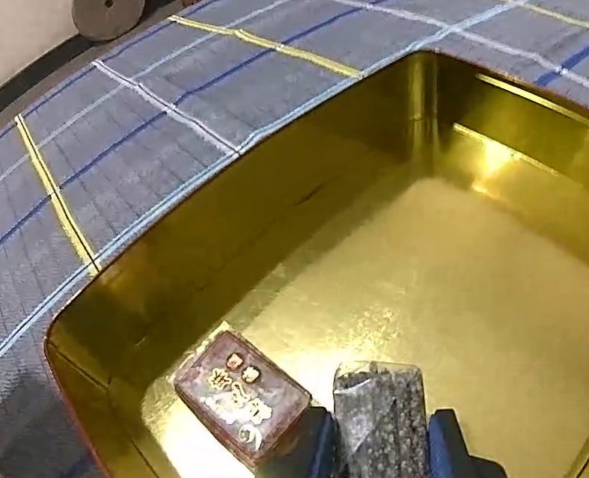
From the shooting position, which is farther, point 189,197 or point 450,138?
point 450,138

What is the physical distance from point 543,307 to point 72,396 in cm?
19.1

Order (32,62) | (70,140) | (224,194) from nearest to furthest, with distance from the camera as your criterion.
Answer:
(224,194), (70,140), (32,62)

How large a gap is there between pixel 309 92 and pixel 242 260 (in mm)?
153

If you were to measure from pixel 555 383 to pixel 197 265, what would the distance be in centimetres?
15.9

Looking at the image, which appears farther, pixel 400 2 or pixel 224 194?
pixel 400 2

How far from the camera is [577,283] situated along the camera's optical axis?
0.174 m

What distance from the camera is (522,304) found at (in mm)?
175

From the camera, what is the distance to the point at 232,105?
330 millimetres

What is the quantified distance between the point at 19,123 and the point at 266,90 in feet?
1.034

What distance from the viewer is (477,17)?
365 mm

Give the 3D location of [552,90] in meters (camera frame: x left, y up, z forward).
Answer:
(-0.173, 0.110, 0.272)

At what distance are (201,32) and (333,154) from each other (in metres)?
0.314

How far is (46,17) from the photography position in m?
2.333

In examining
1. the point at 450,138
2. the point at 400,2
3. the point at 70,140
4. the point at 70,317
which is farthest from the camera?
the point at 400,2

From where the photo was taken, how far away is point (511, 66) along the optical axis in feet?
0.980

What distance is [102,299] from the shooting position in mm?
174

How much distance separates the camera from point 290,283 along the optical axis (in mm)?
210

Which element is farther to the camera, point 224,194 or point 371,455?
point 224,194

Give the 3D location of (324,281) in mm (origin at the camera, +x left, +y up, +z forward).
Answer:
(-13, -19, 206)

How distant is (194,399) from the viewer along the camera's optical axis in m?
0.157

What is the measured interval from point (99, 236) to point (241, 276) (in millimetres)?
111

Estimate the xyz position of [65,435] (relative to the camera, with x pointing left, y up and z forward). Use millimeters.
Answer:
(113, -87, 185)
